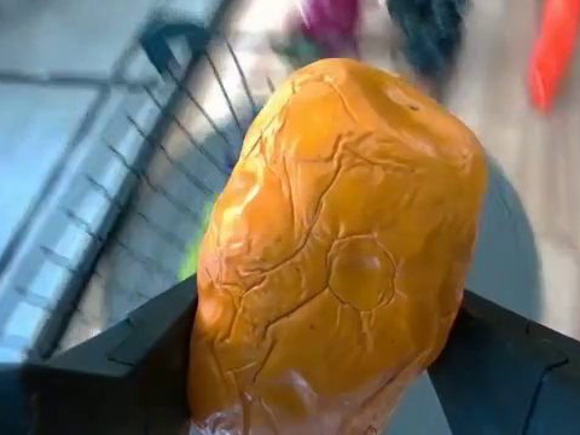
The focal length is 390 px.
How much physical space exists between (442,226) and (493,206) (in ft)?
0.896

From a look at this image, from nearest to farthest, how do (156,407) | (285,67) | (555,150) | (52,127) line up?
1. (156,407)
2. (555,150)
3. (285,67)
4. (52,127)

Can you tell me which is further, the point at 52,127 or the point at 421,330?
the point at 52,127

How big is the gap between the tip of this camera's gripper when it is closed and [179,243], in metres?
0.287

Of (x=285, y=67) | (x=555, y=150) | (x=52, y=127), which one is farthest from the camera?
(x=52, y=127)

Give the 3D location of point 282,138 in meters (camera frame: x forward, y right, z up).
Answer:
(0.075, -0.002, 0.015)

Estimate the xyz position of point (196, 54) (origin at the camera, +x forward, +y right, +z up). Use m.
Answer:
(0.486, -0.117, 0.203)

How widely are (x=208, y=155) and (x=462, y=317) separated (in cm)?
36.3

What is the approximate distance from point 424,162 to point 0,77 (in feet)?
9.959

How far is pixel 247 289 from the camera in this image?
2.87 inches

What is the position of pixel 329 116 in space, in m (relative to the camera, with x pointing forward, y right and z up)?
(0.073, 0.007, 0.019)

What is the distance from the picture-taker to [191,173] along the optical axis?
40.7 cm

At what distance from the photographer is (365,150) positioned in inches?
2.77

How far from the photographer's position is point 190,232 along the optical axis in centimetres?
37.5

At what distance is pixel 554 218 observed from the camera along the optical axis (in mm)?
294

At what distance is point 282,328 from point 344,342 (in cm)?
1.2

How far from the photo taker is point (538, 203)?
11.89 inches

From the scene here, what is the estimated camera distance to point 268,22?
1.579 ft

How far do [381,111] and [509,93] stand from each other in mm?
345

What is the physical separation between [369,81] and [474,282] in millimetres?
252

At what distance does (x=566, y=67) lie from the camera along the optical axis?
347mm

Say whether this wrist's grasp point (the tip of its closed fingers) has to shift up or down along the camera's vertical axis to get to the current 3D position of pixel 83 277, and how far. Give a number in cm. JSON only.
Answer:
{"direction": "down", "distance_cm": 3.8}

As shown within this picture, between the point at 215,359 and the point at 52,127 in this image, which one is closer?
the point at 215,359

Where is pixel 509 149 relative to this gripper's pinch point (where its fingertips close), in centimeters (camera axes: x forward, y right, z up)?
(22.0, 17.5, 7.7)

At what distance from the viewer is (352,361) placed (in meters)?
0.072

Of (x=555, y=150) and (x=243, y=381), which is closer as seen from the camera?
(x=243, y=381)

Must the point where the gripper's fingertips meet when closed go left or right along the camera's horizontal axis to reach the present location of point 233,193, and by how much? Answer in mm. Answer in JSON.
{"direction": "left", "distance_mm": 20}
